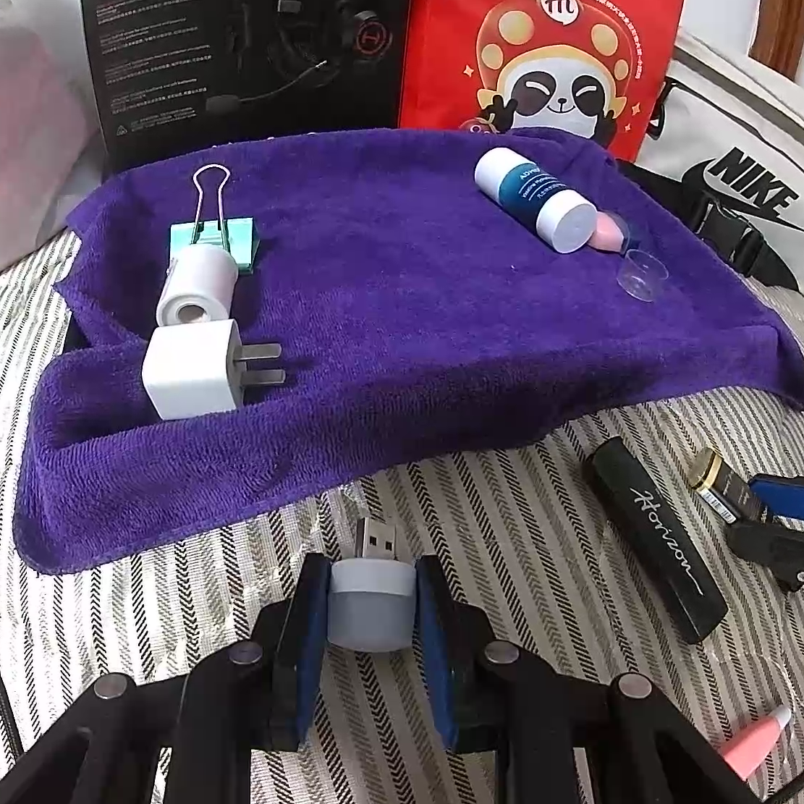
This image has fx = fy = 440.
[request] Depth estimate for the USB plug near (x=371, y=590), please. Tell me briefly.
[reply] Roughly 0.104 meters.
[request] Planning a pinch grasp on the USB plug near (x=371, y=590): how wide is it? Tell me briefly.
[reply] Probably around 0.021 meters.
